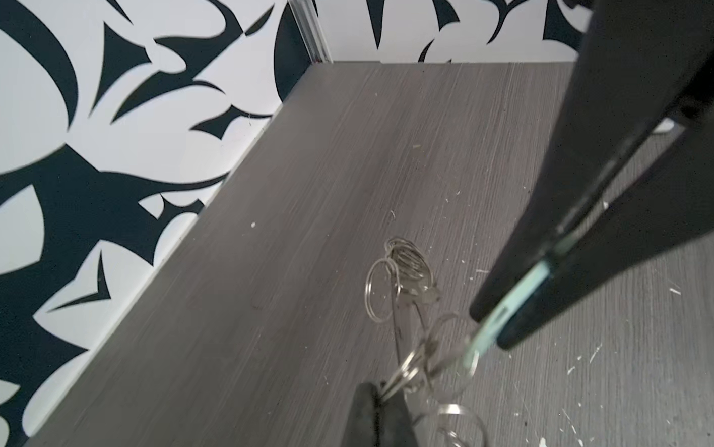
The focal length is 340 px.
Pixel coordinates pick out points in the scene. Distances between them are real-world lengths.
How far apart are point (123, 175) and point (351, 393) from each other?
16.28 inches

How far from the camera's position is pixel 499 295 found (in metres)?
0.078

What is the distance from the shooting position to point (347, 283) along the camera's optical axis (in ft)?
1.343

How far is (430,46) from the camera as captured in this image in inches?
26.20

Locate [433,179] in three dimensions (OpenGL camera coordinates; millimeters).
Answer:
(108, 57, -460)

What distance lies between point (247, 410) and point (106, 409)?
181mm

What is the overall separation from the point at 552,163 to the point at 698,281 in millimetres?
370

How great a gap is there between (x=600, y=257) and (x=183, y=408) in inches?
17.12

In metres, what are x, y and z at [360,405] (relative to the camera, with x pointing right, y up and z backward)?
(0.001, -0.041, -0.083)

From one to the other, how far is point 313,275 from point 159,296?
226 millimetres

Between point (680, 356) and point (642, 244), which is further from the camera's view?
point (680, 356)

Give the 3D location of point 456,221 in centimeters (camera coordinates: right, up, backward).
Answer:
(12.5, 0.4, -41.3)

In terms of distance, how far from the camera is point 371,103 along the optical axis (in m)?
0.598

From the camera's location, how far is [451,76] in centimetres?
57.7

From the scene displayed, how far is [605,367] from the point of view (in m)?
0.288

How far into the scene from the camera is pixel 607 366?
0.942 ft

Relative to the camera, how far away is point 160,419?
1.259ft

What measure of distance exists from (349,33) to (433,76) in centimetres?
24.2

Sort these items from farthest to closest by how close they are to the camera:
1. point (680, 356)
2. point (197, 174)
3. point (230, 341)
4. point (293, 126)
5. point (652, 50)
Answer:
1. point (293, 126)
2. point (197, 174)
3. point (230, 341)
4. point (680, 356)
5. point (652, 50)

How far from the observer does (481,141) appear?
473 mm

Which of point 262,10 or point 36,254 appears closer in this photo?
point 36,254

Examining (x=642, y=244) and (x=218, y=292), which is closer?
(x=642, y=244)

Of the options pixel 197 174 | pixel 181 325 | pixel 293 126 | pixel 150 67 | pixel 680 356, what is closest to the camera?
pixel 680 356
